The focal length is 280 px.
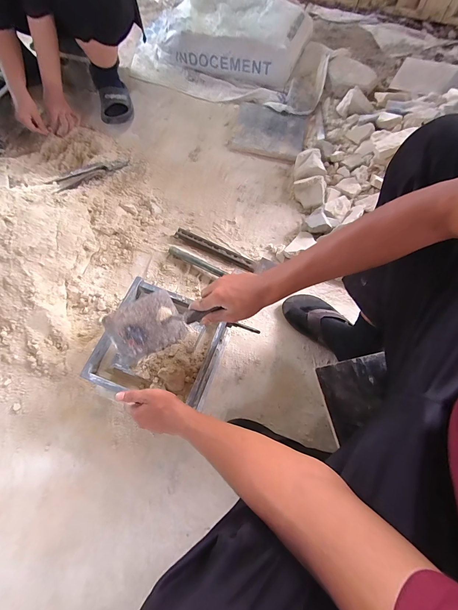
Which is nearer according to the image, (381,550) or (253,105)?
(381,550)

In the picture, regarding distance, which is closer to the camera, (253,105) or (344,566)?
(344,566)

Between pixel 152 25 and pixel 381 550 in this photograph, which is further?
pixel 152 25

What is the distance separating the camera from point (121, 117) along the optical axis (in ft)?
3.067

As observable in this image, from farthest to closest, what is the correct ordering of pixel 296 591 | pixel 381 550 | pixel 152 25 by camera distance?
pixel 152 25 → pixel 296 591 → pixel 381 550

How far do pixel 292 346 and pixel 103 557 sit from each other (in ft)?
1.947

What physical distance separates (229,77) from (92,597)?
5.188ft

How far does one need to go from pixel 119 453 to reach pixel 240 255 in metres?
0.572

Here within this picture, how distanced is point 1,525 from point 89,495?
17.8cm

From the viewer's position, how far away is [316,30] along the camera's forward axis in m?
1.229

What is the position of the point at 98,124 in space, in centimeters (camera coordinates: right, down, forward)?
(-46.0, -63.5, 97.0)

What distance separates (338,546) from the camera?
211 mm

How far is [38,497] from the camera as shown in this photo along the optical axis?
57.4 cm

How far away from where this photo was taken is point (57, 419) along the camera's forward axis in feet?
2.068

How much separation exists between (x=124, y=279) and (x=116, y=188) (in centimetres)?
31.7

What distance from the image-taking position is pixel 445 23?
1.373 m

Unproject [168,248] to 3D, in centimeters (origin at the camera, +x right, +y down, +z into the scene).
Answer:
(-17.2, -16.2, 78.8)

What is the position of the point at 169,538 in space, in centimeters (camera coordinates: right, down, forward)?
(-12.1, 47.2, 55.8)

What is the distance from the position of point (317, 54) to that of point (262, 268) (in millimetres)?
1044

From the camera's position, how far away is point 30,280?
0.644 metres

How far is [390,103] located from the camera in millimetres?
956

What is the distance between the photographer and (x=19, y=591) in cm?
52.5

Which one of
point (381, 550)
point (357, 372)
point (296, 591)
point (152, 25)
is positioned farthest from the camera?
point (152, 25)
